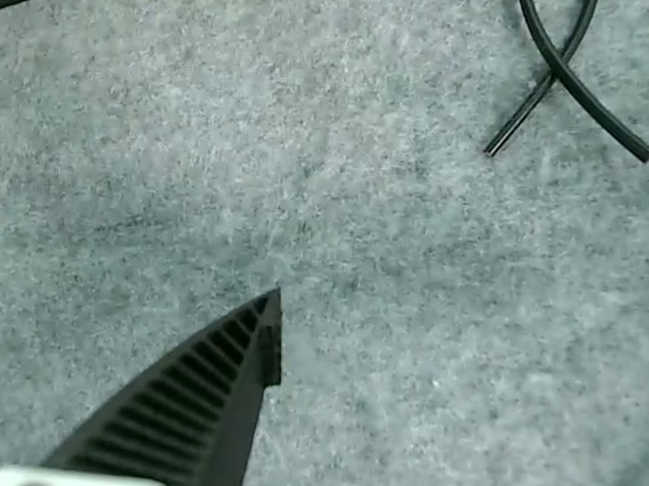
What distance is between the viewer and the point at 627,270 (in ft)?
0.541

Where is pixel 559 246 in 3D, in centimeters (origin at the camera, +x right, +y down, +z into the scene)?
(6.5, 0.1, 16.9)

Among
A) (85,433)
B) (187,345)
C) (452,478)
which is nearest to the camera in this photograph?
(85,433)

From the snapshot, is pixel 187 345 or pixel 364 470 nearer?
pixel 187 345

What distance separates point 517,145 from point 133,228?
0.408 feet

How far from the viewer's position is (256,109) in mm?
194

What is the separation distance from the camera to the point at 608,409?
0.163 meters

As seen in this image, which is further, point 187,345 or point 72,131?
point 72,131

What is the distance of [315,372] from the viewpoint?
0.180 m

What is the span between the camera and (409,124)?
18.3 cm

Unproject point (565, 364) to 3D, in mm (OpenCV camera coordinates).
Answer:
(64, 32, 165)

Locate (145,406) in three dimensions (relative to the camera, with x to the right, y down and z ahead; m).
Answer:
(-0.028, 0.026, 0.096)

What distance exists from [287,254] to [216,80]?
0.211 feet

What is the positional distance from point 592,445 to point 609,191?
68 millimetres

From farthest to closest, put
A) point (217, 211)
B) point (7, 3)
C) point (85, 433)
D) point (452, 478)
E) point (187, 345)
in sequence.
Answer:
point (7, 3) > point (217, 211) > point (452, 478) > point (187, 345) > point (85, 433)

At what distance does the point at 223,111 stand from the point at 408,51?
0.206 ft

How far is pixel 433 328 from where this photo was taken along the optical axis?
0.174 metres

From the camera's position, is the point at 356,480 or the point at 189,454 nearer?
the point at 189,454

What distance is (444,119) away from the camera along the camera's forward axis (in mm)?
181

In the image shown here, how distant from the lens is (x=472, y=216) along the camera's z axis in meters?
0.176

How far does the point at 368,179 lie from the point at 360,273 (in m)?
0.029

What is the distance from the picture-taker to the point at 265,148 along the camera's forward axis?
192 mm

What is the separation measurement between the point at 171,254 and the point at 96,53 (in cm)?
7.9
